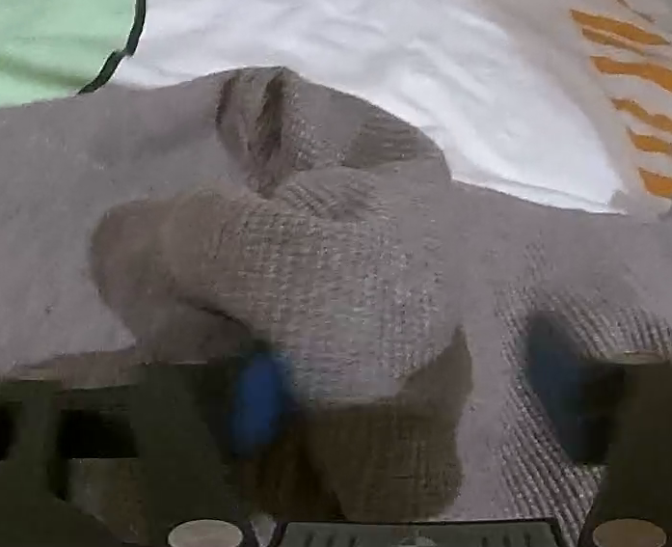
Operator: What's the 3D distance the point at column 477, row 6 to the point at column 537, row 171?
Robot: It's about 13.1 centimetres.
Operator: Can you tell me whether the point at column 537, row 171 or the point at column 477, row 6 is closer to the camera?
Robot: It's the point at column 537, row 171.
Operator: What is the direct line distance between the point at column 177, row 300 and the point at column 500, row 6?
Robot: approx 32.8 centimetres
Operator: Of the two, the point at column 123, row 406 and the point at column 379, row 491, which one is farther back?
Robot: I'd go with the point at column 379, row 491.
Operator: Is the point at column 177, row 300 farther from the camera than the point at column 500, row 6, or is it the other way around?
Robot: The point at column 500, row 6, I'd say.
Operator: Please determine how far apart the point at column 379, row 491 and the point at column 307, row 535 are.
Robot: The distance is about 7.1 centimetres.
Operator: Estimate the camera's range to the point at column 307, row 535.
Robot: 6.7 centimetres, roughly.
